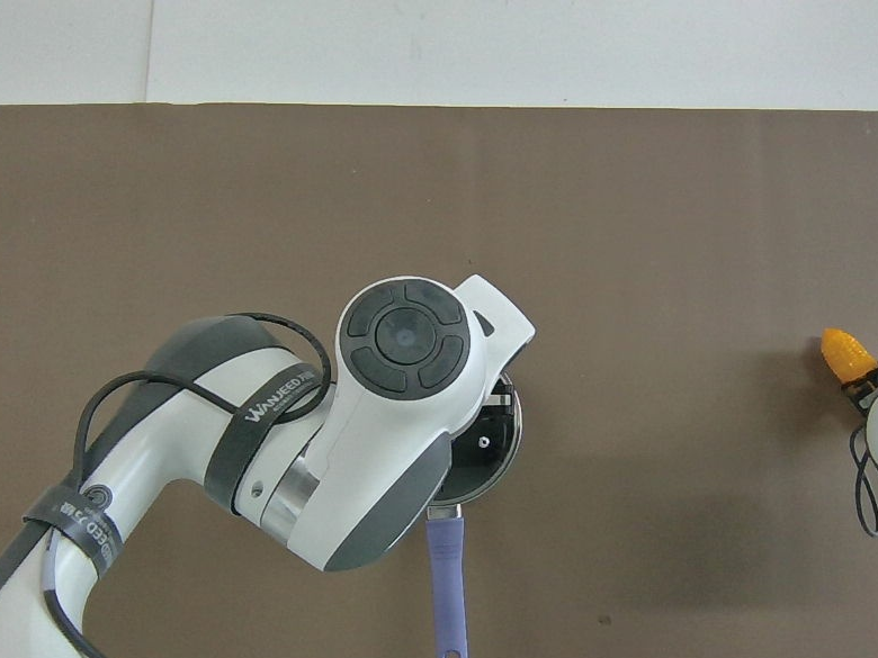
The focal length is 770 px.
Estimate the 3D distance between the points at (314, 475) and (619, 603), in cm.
52.5
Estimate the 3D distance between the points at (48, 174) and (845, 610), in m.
1.049
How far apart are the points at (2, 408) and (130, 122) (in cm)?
36.8
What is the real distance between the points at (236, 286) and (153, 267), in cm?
9.8
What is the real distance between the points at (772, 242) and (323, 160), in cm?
54.3
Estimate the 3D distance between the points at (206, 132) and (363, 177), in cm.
19.5
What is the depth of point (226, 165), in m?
0.922
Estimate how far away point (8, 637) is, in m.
0.357
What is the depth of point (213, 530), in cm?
85.9
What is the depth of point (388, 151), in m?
0.927
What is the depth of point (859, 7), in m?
0.965
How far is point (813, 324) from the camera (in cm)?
89.5
